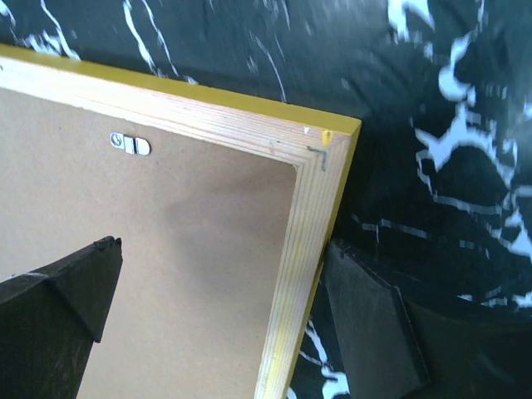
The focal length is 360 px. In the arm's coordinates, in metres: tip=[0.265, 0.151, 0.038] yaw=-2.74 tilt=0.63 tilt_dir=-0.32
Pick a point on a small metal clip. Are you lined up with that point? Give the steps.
Small metal clip: pixel (135, 145)
Spot straight below the gripper: (239, 226)
Offset right in the image ≈ -0.054 m
Offset up in the image ≈ 0.031 m
Image right, in the arm's axes = (cos(yaw), sin(yaw)) = (cos(-2.74), sin(-2.74)) = (-0.920, -0.391)
Image up, in the arm's axes = (-sin(yaw), cos(yaw)) = (0.391, -0.920)
Move = offset right · image right + offset up · image up = -0.054 · (-0.920, -0.391) + 0.031 · (0.391, -0.920) = (0.062, -0.007) m
New position = tip + move = (0.265, 0.151) + (0.062, -0.007) = (0.327, 0.144) m
Distance to move = √(0.062² + (-0.007)²) = 0.062 m
Lined up (within 0.02 m)? 0.062 ≥ 0.02, so no
